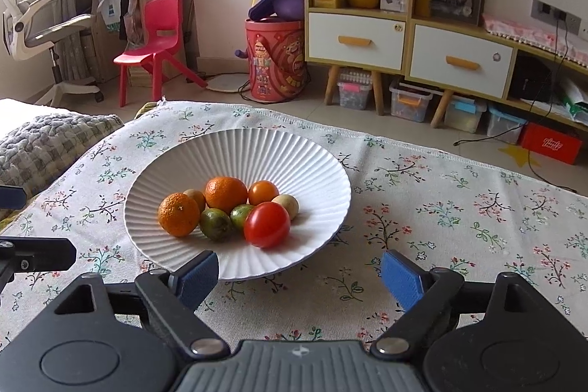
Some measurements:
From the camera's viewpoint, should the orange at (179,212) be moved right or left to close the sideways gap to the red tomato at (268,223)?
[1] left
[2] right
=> 2
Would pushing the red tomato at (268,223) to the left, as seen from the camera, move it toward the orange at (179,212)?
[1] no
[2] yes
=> 2
